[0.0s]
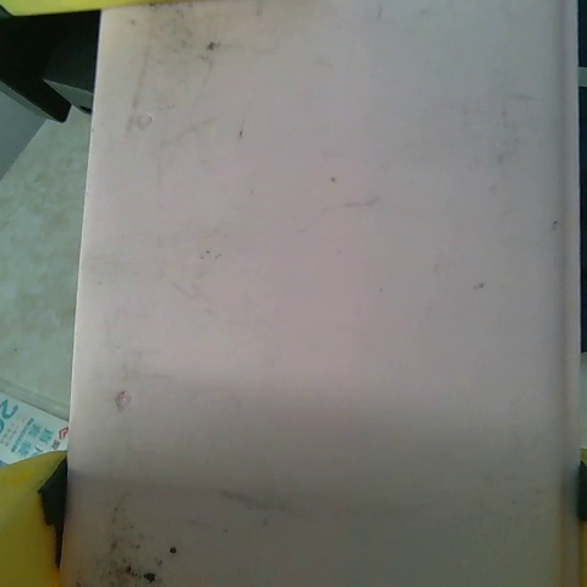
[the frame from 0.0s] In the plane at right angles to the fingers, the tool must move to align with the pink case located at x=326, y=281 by 2 mm to the right and 39 mm up.
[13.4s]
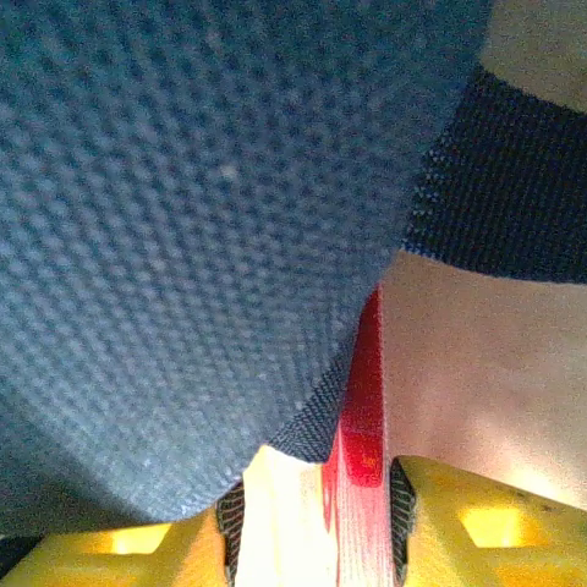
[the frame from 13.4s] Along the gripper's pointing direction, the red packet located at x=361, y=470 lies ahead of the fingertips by 9 mm.
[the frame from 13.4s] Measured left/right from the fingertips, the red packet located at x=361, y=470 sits 10 mm to the right.
